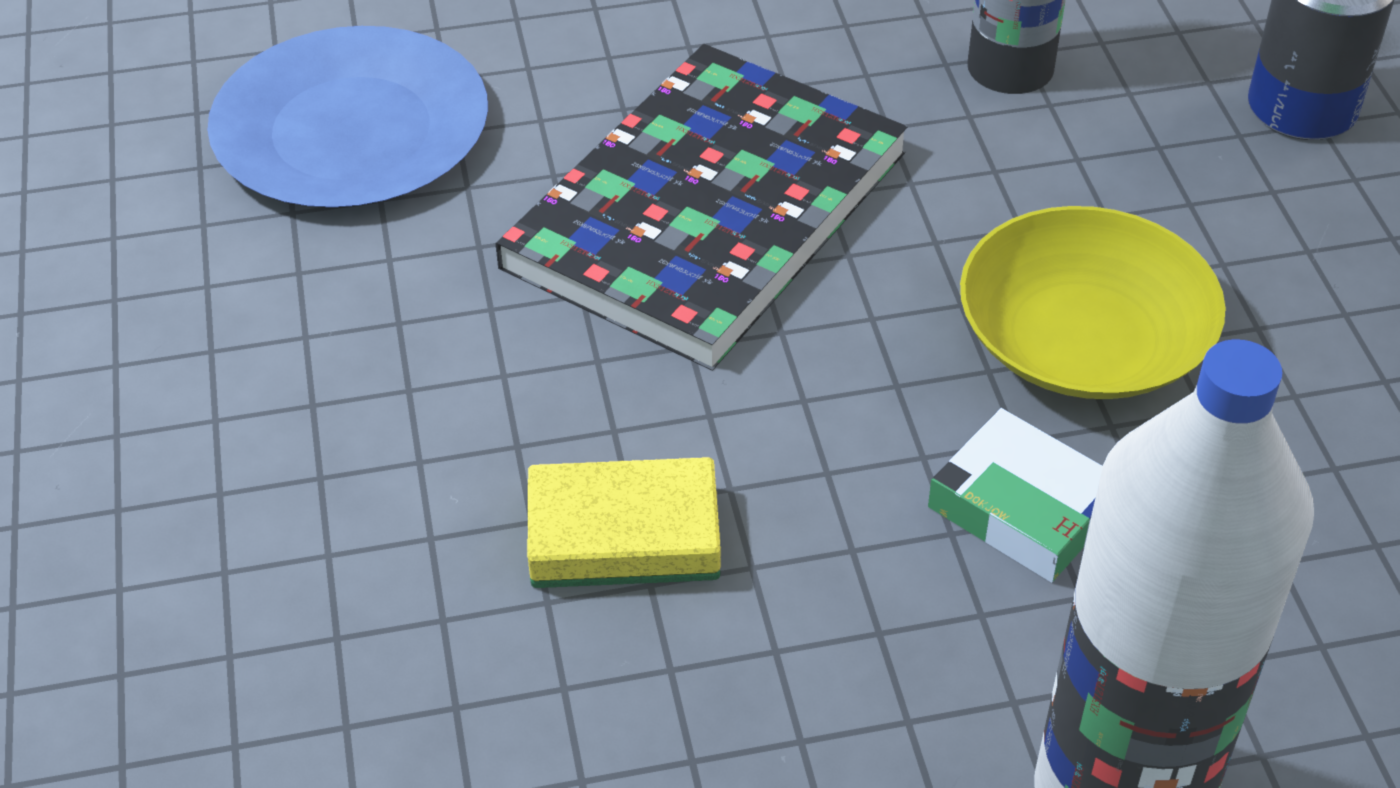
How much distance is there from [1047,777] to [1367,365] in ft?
1.242

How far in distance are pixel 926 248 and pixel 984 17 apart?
0.590ft

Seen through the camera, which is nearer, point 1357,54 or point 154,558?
point 154,558

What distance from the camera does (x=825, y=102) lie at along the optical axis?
1.333 metres

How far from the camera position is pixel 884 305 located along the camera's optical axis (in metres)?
1.239

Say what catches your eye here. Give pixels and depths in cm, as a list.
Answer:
- bowl (1092,301): 123.4 cm
- plate (347,116): 135.6 cm

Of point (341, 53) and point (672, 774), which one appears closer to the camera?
point (672, 774)

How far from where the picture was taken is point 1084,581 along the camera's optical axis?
87.5cm

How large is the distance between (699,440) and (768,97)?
0.936ft

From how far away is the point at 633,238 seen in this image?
1.247 metres

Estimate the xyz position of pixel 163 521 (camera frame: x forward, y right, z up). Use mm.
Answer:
(1128, -301, -72)

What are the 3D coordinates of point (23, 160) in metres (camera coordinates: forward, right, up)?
(1.334, -0.449, 0.155)

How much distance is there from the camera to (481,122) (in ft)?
4.366

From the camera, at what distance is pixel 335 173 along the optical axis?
131.7cm

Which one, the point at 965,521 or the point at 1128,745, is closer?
the point at 1128,745

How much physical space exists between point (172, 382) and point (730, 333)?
1.096ft

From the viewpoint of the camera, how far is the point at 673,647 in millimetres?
1069

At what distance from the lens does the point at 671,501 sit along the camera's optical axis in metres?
1.101
